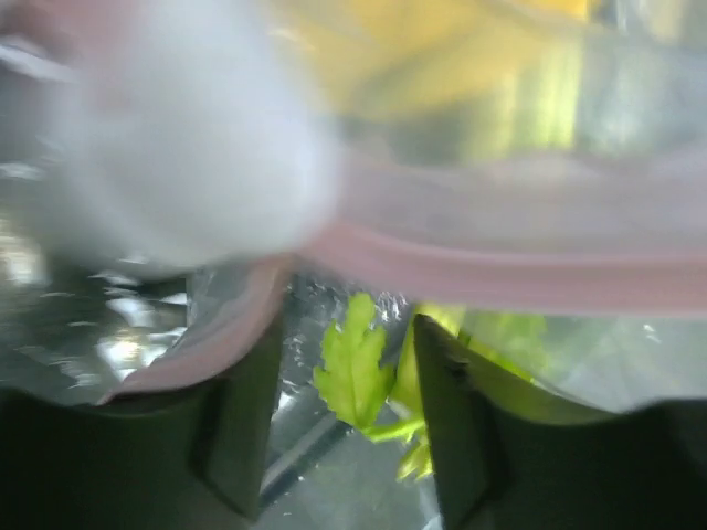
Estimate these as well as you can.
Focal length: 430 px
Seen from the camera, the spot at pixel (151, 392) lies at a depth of 3.2 inches.
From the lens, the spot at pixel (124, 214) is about 6.1 inches away.
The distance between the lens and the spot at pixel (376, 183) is 7.9 inches.
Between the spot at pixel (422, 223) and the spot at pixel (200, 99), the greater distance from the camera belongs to the spot at pixel (422, 223).
